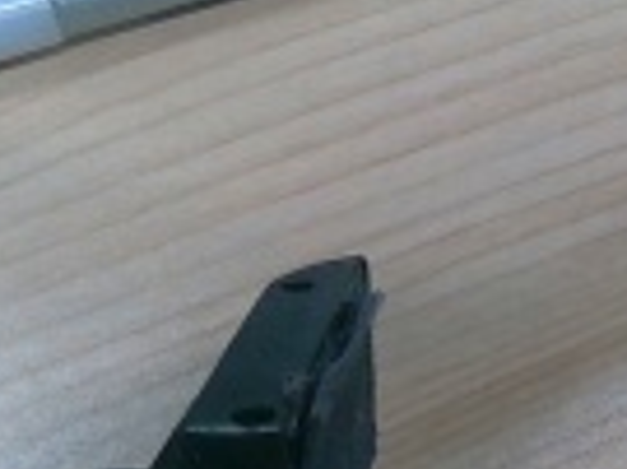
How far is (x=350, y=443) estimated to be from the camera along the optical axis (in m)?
0.087

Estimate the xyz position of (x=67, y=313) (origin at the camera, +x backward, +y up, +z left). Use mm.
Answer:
(-137, -10, 31)

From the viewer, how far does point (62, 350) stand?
0.134 meters

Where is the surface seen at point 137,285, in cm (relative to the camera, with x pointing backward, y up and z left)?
(-13.9, -0.7, 2.3)

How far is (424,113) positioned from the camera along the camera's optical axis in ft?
0.502

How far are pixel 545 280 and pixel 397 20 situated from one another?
50 mm

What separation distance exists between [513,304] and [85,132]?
0.065 metres

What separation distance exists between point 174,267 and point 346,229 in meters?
0.024

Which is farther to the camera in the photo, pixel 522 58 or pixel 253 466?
pixel 522 58

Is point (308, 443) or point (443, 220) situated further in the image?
point (443, 220)

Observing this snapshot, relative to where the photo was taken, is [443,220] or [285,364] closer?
[285,364]

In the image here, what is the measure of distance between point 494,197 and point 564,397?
0.105 feet

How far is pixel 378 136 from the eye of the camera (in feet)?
0.495

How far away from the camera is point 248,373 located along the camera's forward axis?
0.080 meters

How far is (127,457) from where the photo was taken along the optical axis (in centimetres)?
12.7

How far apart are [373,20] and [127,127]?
42mm

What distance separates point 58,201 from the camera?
14.5cm

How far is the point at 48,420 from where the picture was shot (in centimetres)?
12.9

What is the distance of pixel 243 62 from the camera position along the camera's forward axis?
6.20 inches

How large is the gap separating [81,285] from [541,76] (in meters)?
0.075

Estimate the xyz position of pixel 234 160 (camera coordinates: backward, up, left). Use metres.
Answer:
(-0.149, 0.010, 0.011)
